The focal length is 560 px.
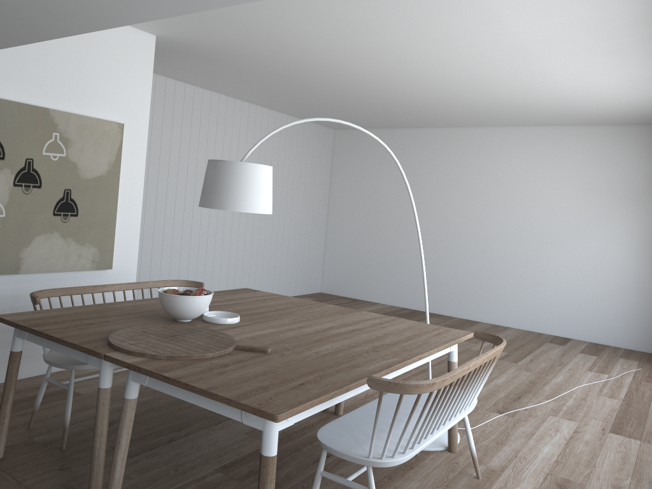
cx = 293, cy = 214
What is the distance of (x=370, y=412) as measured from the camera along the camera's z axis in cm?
279

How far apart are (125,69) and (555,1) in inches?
129

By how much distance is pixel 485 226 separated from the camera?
8198 mm

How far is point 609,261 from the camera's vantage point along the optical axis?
7265mm

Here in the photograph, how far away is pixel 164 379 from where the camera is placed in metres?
2.18

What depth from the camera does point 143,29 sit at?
4.80 meters

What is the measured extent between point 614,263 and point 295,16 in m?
5.55

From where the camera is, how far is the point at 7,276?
4041mm

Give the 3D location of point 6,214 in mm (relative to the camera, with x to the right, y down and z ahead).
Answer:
(-2012, -1, 3947)

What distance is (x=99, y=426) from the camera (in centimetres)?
248

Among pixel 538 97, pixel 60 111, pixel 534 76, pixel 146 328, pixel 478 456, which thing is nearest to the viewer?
pixel 146 328

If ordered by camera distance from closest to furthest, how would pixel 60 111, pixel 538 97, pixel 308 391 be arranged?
pixel 308 391
pixel 60 111
pixel 538 97

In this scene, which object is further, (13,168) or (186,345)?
(13,168)

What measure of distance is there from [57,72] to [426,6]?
2727 mm

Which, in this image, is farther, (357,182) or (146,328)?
(357,182)

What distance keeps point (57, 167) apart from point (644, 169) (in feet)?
22.3

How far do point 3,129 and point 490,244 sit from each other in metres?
6.54

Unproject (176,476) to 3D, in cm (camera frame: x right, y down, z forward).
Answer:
(-60, 136, 291)

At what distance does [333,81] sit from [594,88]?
8.56ft

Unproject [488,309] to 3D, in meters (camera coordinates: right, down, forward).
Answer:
(2.82, 1.37, 8.13)

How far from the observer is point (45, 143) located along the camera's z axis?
13.6ft

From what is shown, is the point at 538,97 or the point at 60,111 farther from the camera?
the point at 538,97

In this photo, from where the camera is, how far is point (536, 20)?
12.6ft
